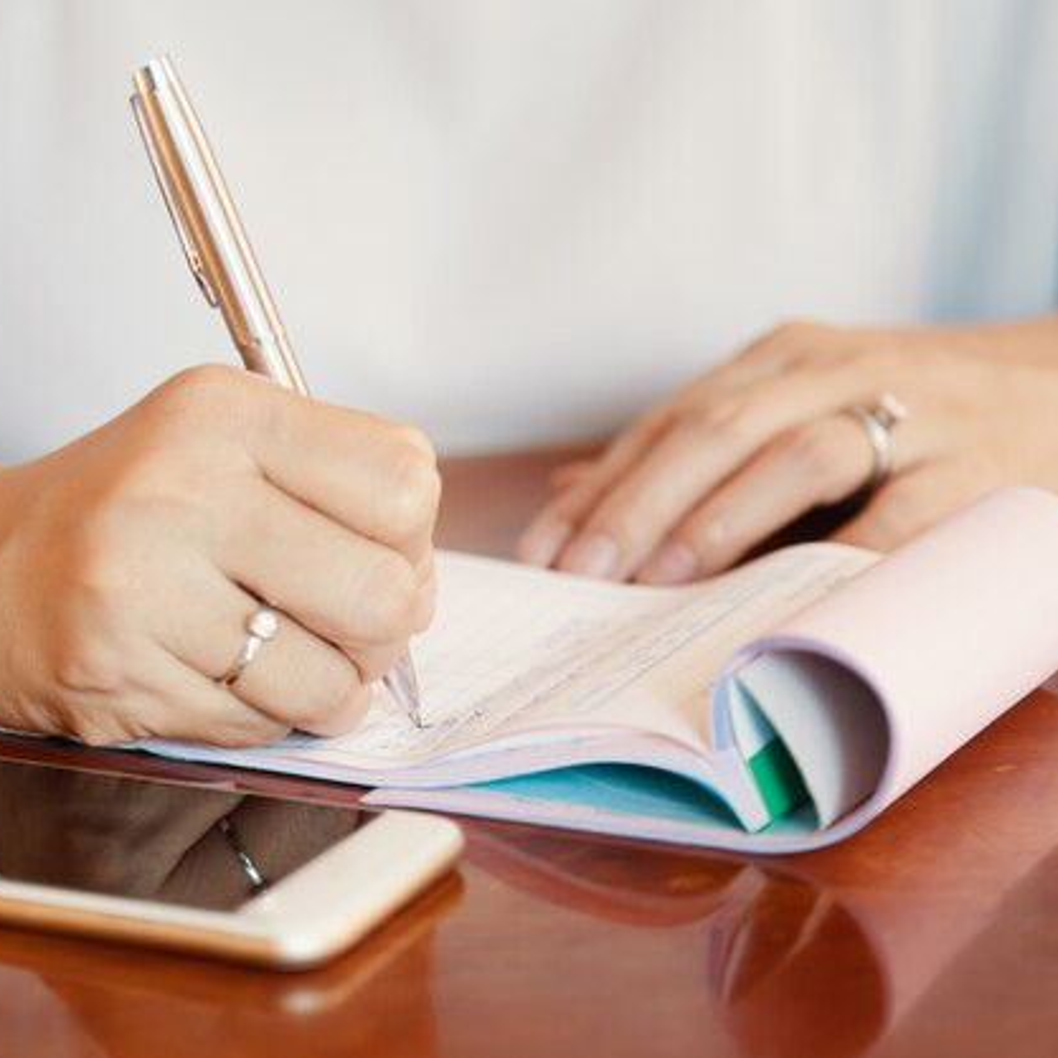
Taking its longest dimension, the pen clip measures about 0.04 meters.
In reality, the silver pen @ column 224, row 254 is 0.01 meters wide.
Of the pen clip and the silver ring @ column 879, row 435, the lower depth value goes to the pen clip.
